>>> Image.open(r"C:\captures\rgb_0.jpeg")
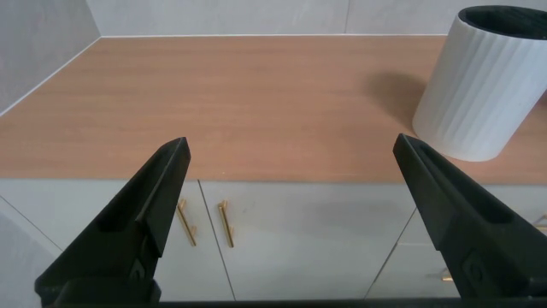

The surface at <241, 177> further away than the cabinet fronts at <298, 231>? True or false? false
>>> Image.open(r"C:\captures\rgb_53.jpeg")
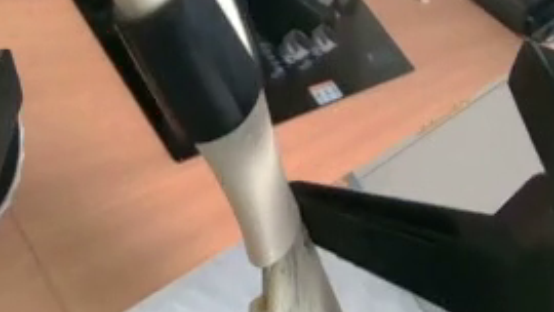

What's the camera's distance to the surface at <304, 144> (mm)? 823
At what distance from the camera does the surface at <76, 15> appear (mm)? 657
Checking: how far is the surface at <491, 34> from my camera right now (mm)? 1729
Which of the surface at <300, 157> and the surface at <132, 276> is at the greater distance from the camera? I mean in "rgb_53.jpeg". surface at <300, 157>
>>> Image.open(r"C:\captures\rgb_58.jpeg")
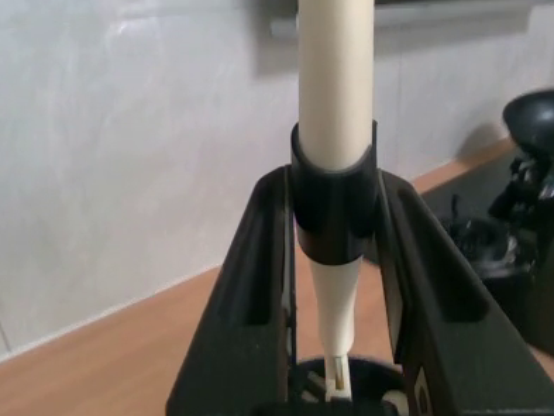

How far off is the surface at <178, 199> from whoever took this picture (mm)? 717
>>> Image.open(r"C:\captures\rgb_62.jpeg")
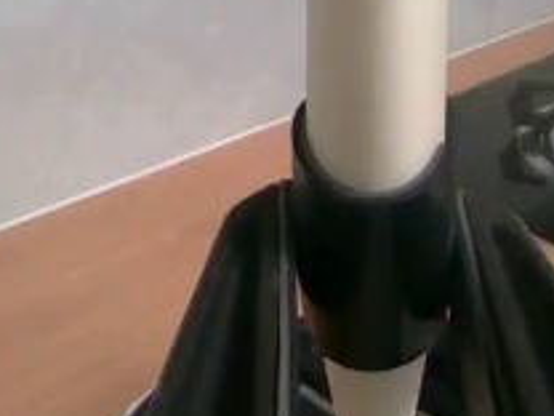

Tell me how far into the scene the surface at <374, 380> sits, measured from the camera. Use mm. 123
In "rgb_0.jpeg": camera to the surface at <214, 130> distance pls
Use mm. 528
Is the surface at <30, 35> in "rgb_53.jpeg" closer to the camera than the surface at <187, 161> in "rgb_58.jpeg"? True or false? true
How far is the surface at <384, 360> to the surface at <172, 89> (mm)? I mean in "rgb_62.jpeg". 641
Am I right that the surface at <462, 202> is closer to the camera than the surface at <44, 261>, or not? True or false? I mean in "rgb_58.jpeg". false
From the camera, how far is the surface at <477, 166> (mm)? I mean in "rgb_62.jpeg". 723
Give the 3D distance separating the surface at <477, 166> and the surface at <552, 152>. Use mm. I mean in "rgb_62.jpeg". 65
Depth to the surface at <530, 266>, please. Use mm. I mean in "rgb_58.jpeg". 702
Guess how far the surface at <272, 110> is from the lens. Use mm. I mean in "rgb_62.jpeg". 822
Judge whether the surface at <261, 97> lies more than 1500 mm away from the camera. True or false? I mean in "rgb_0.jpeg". false
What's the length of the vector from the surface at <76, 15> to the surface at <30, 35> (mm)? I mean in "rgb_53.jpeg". 79
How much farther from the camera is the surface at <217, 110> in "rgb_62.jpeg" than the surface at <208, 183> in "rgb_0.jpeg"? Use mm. 307
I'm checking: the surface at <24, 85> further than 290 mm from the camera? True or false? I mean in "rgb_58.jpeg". true
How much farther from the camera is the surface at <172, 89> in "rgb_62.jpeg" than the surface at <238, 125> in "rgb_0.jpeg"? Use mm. 203
